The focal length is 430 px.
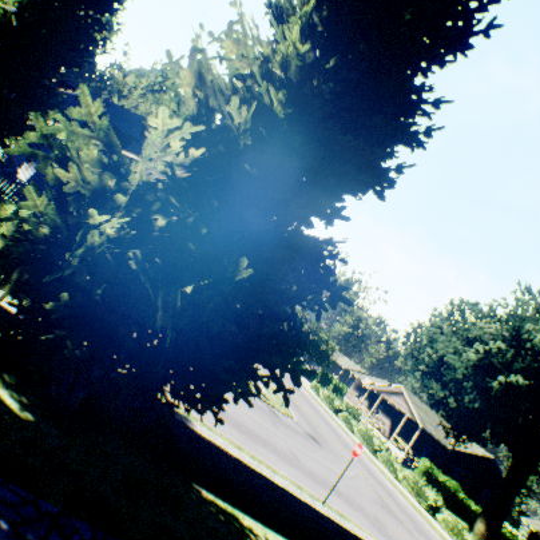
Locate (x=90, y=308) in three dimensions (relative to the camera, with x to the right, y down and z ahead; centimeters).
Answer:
(-276, 53, 697)

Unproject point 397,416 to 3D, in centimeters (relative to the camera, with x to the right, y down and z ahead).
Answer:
(1620, 1798, 5590)

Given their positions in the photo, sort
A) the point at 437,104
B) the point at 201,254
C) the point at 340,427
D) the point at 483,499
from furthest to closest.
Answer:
the point at 483,499 > the point at 340,427 > the point at 437,104 > the point at 201,254

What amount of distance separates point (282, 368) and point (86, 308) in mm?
3454

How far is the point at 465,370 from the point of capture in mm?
31760

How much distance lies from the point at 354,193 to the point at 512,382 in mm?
25854

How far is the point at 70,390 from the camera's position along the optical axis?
7.89 meters

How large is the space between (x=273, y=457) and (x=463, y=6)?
1534cm

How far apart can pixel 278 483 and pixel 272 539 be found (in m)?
1.19

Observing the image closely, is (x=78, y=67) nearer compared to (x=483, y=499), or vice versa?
(x=78, y=67)

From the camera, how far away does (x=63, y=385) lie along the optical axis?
8.80 metres

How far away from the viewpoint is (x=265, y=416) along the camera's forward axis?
2154 centimetres

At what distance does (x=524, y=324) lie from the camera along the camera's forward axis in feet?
104

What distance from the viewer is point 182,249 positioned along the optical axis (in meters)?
7.16

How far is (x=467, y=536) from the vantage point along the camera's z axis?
92.6 feet

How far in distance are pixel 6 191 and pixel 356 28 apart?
2069 centimetres

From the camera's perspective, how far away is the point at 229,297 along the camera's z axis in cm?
788

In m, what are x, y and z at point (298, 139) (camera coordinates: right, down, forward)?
(0.50, -2.29, 7.18)

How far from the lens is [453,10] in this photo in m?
9.14

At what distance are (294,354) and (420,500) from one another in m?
29.6

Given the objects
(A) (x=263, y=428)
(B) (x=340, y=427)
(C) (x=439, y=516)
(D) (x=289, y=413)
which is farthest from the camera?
(B) (x=340, y=427)

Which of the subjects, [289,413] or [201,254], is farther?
[289,413]

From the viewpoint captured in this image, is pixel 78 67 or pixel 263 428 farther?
pixel 78 67
